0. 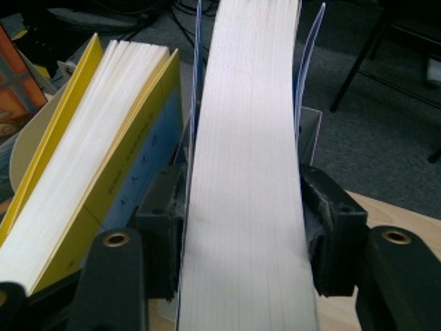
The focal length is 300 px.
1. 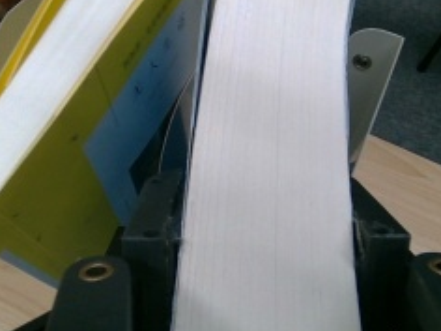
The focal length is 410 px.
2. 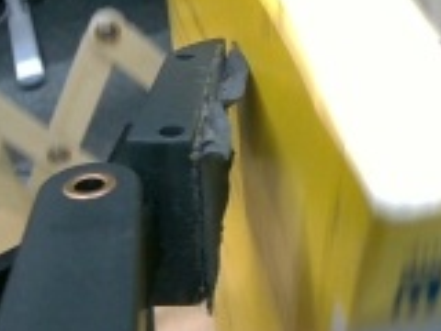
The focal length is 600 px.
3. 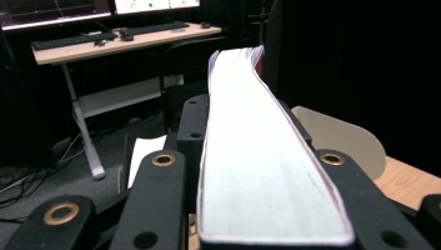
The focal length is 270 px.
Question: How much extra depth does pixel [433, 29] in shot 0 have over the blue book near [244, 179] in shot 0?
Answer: About 85.3 centimeters.

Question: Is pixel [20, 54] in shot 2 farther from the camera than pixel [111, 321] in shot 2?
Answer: Yes.

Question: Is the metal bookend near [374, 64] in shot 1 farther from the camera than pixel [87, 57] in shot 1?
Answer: Yes.

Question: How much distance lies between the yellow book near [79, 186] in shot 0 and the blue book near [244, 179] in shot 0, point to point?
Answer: About 6.0 centimeters.

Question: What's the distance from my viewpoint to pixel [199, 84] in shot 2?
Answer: About 9.4 centimeters.

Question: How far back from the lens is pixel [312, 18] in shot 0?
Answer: About 163.4 centimeters.

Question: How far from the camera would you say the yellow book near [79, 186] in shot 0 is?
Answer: About 10.3 centimeters.

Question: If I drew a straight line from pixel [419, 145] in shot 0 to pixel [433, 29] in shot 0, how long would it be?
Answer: About 46.1 centimeters.

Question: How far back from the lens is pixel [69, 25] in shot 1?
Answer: About 11.8 centimeters.

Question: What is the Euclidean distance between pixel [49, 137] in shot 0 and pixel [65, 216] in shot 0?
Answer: About 3.7 centimeters.

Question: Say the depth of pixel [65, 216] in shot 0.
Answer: About 9.7 centimeters.

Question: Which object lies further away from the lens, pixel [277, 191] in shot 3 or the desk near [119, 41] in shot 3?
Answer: The desk near [119, 41] in shot 3.

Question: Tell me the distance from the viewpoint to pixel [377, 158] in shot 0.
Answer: About 117.6 centimeters.

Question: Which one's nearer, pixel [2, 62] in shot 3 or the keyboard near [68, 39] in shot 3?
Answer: Pixel [2, 62] in shot 3.

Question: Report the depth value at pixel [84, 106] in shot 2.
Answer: About 23.8 centimeters.

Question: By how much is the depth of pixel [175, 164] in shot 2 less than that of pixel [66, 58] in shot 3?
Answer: 113.0 centimeters.

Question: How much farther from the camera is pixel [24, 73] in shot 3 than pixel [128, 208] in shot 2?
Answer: 131.1 centimeters.

